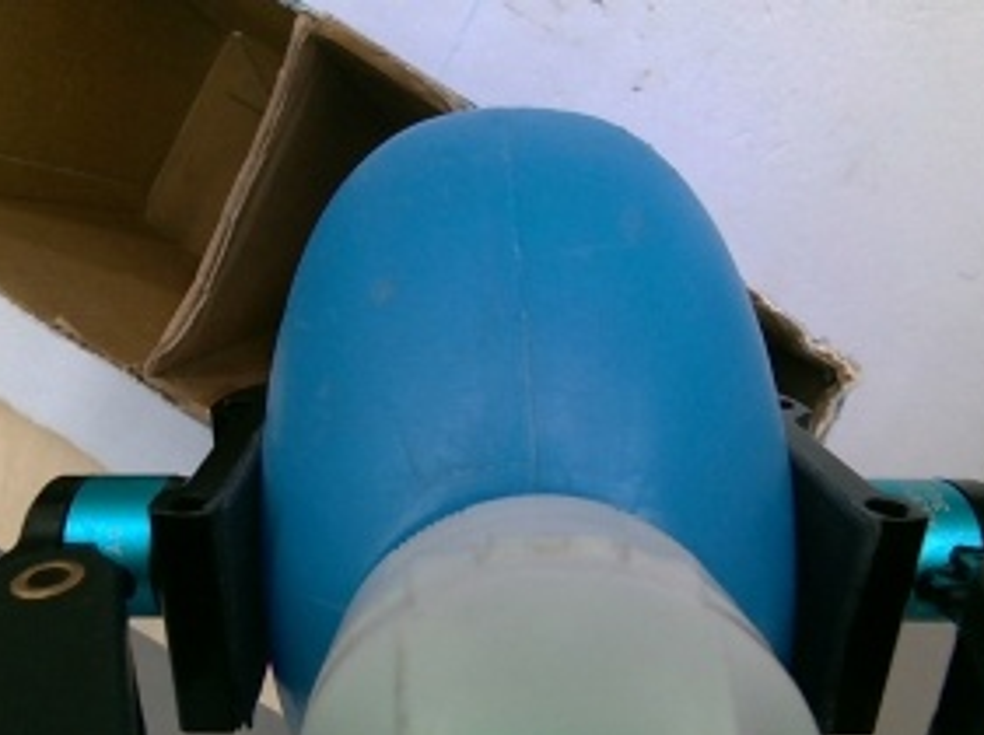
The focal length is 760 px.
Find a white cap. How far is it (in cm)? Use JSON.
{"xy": [558, 701], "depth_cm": 5.1}
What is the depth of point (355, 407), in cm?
8.3
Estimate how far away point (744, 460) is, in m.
0.084
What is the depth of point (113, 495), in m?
0.088
